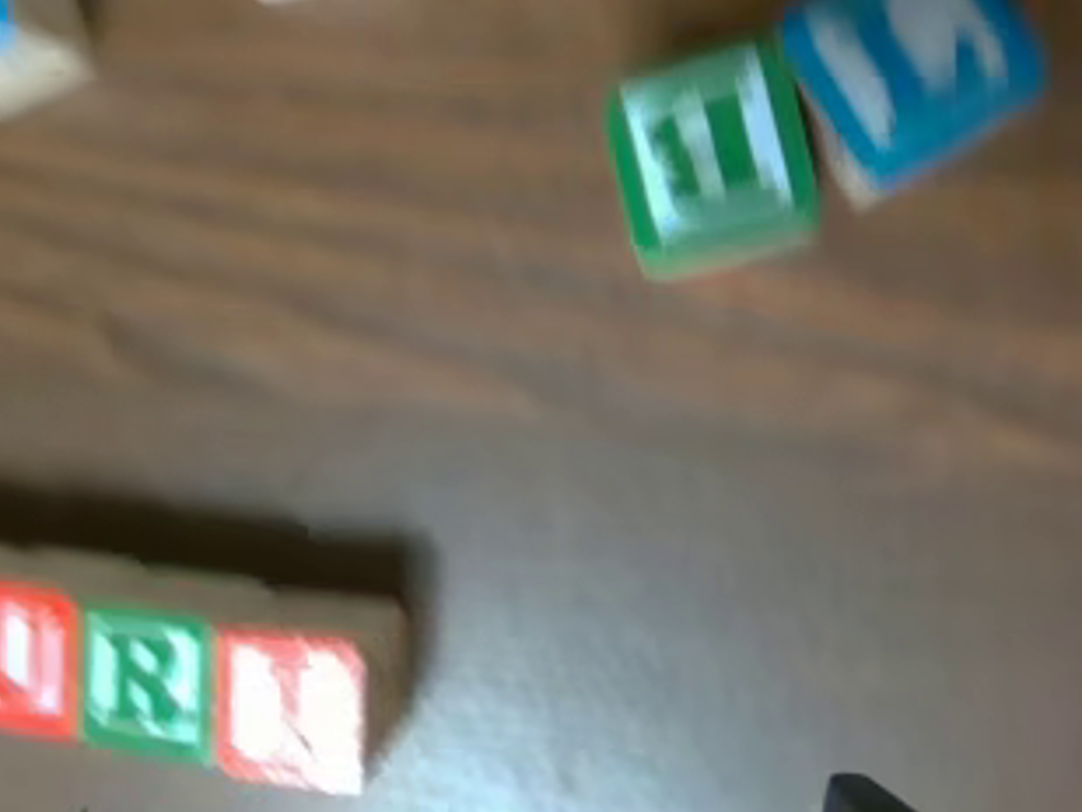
Does the green-edged cube at (709, 127) fit in 0.01 metres of space side to side?
=> No.
